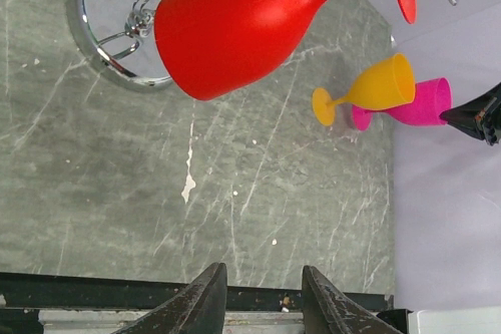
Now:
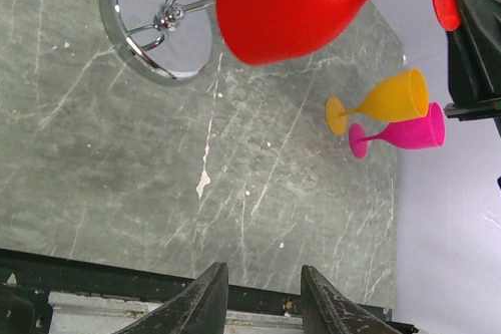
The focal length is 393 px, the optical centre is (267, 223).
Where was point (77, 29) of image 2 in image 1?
[46, 44]
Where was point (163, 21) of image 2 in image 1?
[134, 28]
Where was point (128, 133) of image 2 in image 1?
[108, 145]
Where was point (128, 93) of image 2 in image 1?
[104, 104]
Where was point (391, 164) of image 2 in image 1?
[384, 150]
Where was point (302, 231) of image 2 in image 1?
[294, 226]
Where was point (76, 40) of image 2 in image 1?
[46, 56]
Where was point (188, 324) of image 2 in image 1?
on the gripper
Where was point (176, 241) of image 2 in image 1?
[165, 248]
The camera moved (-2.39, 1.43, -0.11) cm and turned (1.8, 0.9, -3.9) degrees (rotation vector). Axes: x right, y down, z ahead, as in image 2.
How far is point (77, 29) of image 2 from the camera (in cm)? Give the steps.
Same point in image 1: (46, 44)
Lens distortion: small
With the camera's turn undone = (46, 44) rotated by (-1.8, -0.9, 3.9) degrees = (53, 43)
Shift in x = 53 − 77 = -24 px
Pixels from centre = 53 − 267 = -214 px
Depth = (focal length × move right − pixels from centre × move ahead) ÷ shift = (393 × (-2.39) − (-214) × (-0.11)) ÷ (-24) = (-939.27 − 23.54) ÷ (-24) = -962.81 ÷ (-24) = 40.1 cm
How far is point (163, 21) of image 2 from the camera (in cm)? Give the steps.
Same point in image 1: (134, 28)
Lens distortion: small
With the camera's turn undone = (134, 28) rotated by (-1.8, -0.9, 3.9) degrees = (142, 34)
Shift in x = 142 − 163 = -21 px
Pixels from centre = 142 − 267 = -125 px
Depth = (focal length × move right − pixels from centre × move ahead) ÷ shift = (393 × (-2.39) − (-125) × (-0.11)) ÷ (-21) = (-939.27 − 13.75) ÷ (-21) = -953.02 ÷ (-21) = 45.4 cm
